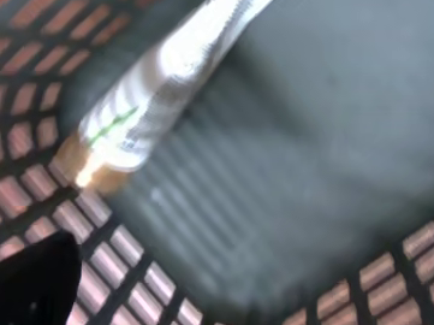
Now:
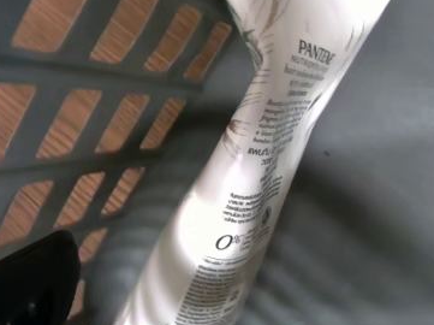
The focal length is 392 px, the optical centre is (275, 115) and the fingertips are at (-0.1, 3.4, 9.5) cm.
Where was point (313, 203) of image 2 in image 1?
[234, 73]
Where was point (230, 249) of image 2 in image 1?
[189, 73]
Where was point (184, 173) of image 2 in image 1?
[152, 32]
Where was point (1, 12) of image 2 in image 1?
out of view
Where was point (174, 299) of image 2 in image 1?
[149, 90]
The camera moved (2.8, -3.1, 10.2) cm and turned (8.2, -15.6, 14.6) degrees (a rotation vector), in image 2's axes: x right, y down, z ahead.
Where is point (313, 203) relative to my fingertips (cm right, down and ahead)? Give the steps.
Same point in image 1: (234, 73)
Lens distortion: small
Without the rotation = (234, 73) rotated by (-8.2, 15.6, -14.6) degrees = (338, 127)
Disparity in y = 127 - 203 = -76 px
Pixels from centre = 127 - 115 = 12 px
Depth = (focal length * move down - pixels from centre * move ahead) / disparity = (392 * (-3.1) - 12 * 10.2) / (-76) = (-1215.2 - 122.4) / (-76) = -1337.6 / (-76) = 17.6 cm
Right of the camera = (x - centre x) * depth / focal length = (313 - 275) * 17.6 / 392 = 1.7 cm
Down from the camera = (y - centre y) * depth / focal length = (203 - 115) * 17.6 / 392 = 4.0 cm
Offset = (right, down, depth) - fingertips = (1.7, 4.0, 17.6) - (-0.1, 3.4, 9.5) = (1.8, 0.6, 8.1) cm
Would the fingertips close on that exact spot? no
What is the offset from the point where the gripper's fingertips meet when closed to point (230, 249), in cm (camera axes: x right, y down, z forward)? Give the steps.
Same point in image 1: (189, 73)
Lens distortion: small
Without the rotation = (189, 73) rotated by (-8.2, 15.6, -14.6) degrees = (296, 138)
Disparity in y = 138 - 249 = -111 px
Pixels from centre = 138 - 115 = 23 px
Depth = (focal length * move down - pixels from centre * move ahead) / disparity = (392 * (-3.1) - 23 * 10.2) / (-111) = (-1215.2 - 234.6) / (-111) = -1449.8 / (-111) = 13.1 cm
Right of the camera = (x - centre x) * depth / focal length = (230 - 275) * 13.1 / 392 = -1.5 cm
Down from the camera = (y - centre y) * depth / focal length = (249 - 115) * 13.1 / 392 = 4.5 cm
Offset = (right, down, depth) - fingertips = (-1.5, 4.5, 13.1) - (-0.1, 3.4, 9.5) = (-1.4, 1.1, 3.6) cm
Would the fingertips close on that exact spot? no
